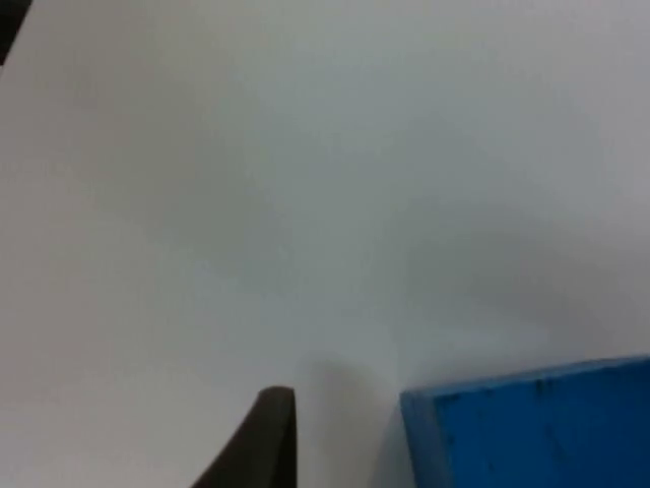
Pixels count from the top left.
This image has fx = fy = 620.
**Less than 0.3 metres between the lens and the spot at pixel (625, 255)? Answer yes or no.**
yes

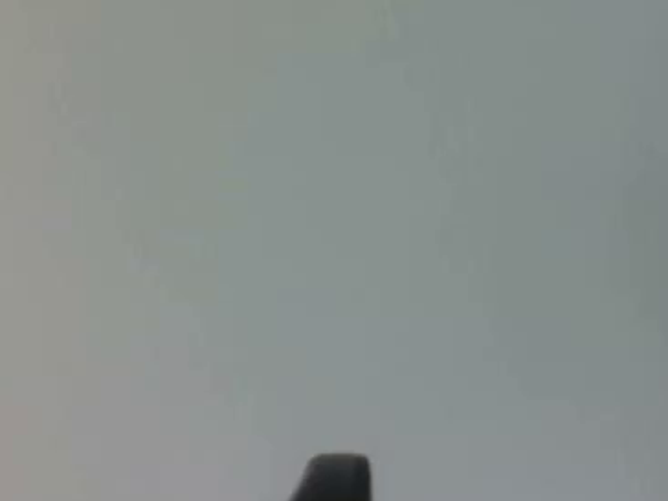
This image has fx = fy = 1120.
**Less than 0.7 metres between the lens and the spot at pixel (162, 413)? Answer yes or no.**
yes

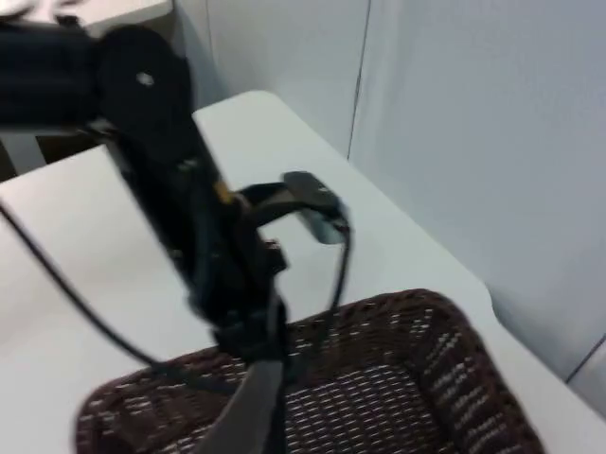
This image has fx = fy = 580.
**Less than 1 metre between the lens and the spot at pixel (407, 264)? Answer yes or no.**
yes

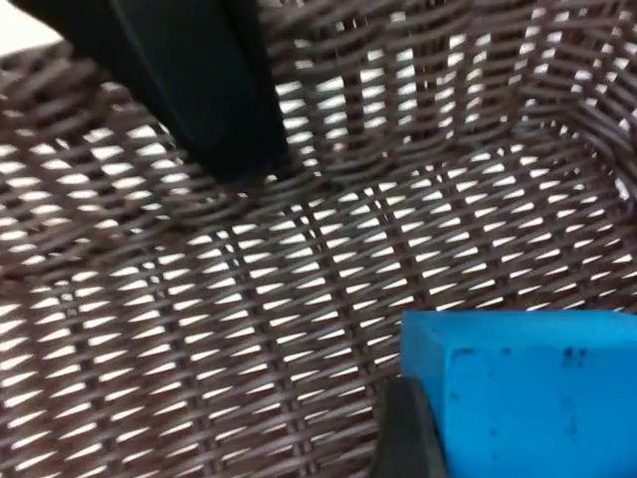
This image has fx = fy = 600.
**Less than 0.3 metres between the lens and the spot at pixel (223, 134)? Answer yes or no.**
yes

